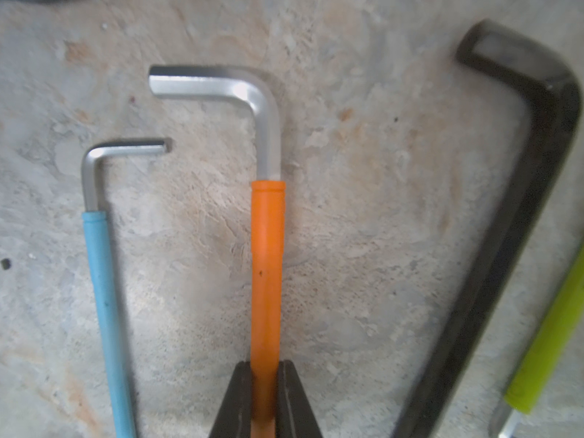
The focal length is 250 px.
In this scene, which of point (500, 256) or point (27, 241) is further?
point (500, 256)

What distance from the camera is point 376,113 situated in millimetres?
95

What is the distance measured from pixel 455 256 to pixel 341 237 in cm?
4.7

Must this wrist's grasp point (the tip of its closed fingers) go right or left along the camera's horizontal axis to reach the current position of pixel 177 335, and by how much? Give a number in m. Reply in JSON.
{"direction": "left", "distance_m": 0.035}

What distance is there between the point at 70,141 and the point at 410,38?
4.85 inches

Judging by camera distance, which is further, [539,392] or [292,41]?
[539,392]

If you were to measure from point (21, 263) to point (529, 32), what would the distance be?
200 millimetres

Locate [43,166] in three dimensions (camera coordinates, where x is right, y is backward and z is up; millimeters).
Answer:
(-87, -77, 17)

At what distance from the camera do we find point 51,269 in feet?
0.264

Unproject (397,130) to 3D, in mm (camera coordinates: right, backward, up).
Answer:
(38, -97, 30)

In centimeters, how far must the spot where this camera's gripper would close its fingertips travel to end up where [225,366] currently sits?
1.7

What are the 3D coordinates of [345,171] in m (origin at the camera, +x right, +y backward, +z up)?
(0.019, -0.095, 0.016)

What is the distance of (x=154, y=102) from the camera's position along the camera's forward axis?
3.21 inches

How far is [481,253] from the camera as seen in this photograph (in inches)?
4.12

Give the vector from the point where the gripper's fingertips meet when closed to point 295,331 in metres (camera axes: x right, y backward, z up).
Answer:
(0.012, -0.006, 0.012)

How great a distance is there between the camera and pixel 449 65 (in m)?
0.098

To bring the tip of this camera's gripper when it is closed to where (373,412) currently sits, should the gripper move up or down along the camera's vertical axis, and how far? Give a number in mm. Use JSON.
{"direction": "down", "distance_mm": 24}

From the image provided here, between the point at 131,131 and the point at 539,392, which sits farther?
the point at 539,392

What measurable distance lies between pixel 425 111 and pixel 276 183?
0.206ft

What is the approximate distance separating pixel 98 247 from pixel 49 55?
61mm

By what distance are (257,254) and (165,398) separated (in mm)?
72

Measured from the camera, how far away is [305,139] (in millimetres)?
91

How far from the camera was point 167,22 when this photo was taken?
0.262 feet

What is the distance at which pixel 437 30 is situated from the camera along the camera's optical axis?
0.314ft

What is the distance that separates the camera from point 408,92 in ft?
0.315
